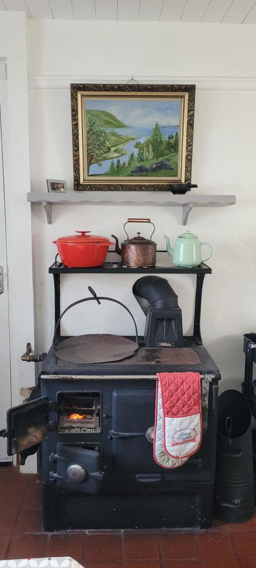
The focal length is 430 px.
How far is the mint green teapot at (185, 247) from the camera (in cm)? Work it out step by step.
Edge pixels: (166, 249), (212, 249)
Physical span: about 21.1 cm
Apparent span = 212 - 166 = 46 px
Distance from the camera = focal length * physical span / apparent span = 430 * 21.1 / 46 = 197.2 cm
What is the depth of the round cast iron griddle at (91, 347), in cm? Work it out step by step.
Edge pixels: (53, 348), (137, 348)
Physical span: about 38.9 cm
Apparent span = 137 - 53 = 84 px
Distance from the camera = focal length * physical span / apparent span = 430 * 38.9 / 84 = 199.1 cm
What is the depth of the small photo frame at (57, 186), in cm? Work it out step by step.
Edge pixels: (47, 185), (67, 186)
Physical span: about 9.3 cm
Apparent span = sqrt((67 - 47)^2 + (186 - 185)^2) = 20 px
Distance from the camera = focal length * physical span / apparent span = 430 * 9.3 / 20 = 200.0 cm
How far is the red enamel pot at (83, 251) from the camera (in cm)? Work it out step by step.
Edge pixels: (52, 242), (113, 242)
Physical span: about 27.2 cm
Apparent span = 113 - 52 = 61 px
Distance from the camera = focal length * physical span / apparent span = 430 * 27.2 / 61 = 191.7 cm
